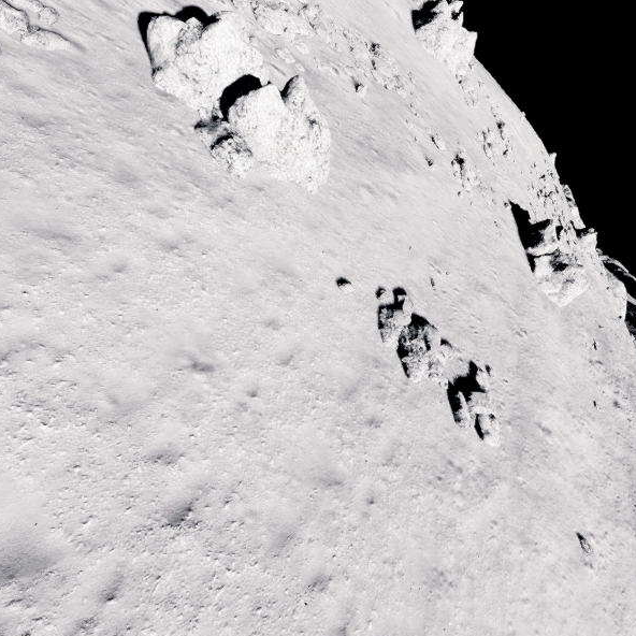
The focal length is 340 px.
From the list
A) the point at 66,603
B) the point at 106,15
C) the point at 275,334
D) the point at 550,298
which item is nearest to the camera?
the point at 66,603

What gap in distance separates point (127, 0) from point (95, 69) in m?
4.50

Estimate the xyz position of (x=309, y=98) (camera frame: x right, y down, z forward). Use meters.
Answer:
(-0.28, -7.71, 12.04)

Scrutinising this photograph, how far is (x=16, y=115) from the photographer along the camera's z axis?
810 cm

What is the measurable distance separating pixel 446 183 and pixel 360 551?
2101 centimetres

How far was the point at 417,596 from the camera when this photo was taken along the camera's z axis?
8.43m

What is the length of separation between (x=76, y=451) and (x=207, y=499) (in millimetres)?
2474

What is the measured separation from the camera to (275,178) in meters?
12.4

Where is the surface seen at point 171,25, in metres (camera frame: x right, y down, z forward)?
(-4.52, -9.03, 10.62)

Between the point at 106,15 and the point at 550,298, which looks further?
the point at 550,298

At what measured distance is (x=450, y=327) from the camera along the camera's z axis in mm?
15365

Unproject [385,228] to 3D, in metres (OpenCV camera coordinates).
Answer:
(3.04, -4.06, 15.50)

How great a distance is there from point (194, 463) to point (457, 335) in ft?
40.4

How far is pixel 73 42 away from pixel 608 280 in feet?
239

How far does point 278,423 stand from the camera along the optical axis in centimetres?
838

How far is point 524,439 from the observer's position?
15.0 m

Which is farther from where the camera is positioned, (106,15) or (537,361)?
(537,361)

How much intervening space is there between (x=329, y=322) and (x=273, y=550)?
20.3 feet

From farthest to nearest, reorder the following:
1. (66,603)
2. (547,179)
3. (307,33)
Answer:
1. (547,179)
2. (307,33)
3. (66,603)

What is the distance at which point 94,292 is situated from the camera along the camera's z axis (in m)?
7.25

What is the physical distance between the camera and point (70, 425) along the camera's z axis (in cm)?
605

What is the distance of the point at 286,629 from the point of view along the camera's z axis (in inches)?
256

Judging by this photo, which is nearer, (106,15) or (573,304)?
(106,15)
